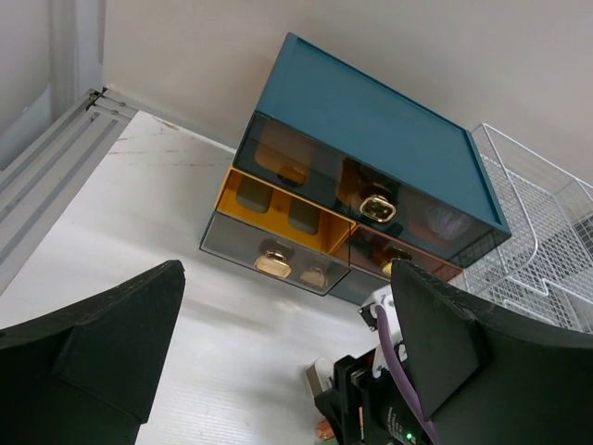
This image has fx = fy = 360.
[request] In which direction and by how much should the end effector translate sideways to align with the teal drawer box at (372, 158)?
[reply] Right by 8.5cm
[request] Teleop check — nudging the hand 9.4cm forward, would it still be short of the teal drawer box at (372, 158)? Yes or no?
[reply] Yes
